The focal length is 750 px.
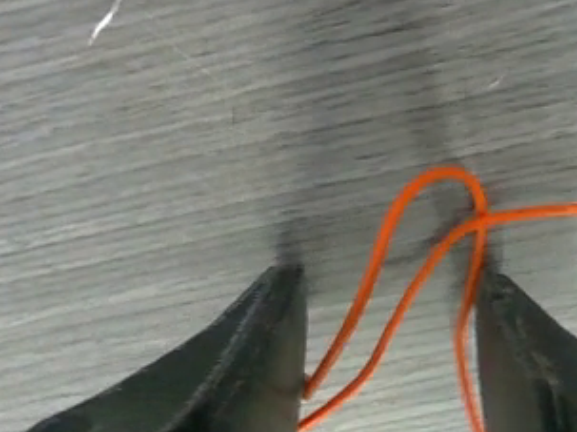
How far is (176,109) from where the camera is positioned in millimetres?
135

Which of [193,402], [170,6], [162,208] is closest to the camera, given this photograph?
[193,402]

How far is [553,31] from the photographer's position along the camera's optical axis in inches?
4.55

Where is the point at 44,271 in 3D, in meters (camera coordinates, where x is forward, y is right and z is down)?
(0.161, -0.049, 0.011)

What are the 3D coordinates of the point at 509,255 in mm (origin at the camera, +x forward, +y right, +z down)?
(142, 43, 8)

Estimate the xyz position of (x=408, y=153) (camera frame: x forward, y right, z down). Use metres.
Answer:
(0.133, 0.022, -0.011)

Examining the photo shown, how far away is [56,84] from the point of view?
136 mm

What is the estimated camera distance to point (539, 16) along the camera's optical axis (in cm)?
11.5

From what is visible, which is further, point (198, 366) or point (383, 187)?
point (383, 187)

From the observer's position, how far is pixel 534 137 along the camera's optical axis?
0.417 feet

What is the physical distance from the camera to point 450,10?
117 millimetres

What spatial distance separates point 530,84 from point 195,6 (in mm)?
57

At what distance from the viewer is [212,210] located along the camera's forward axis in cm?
14.7

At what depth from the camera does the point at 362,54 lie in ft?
0.405

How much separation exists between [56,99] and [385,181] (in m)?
0.060

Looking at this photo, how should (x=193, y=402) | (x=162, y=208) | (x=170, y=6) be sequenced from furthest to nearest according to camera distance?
1. (x=162, y=208)
2. (x=170, y=6)
3. (x=193, y=402)

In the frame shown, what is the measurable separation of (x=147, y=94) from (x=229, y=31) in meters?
0.020

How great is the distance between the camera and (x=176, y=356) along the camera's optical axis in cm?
10.2

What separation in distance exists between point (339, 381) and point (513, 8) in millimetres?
92

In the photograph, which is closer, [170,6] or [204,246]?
[170,6]

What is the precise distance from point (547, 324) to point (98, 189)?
3.41 inches

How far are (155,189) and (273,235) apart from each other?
0.024 metres

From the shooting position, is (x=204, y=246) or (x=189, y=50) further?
(x=204, y=246)
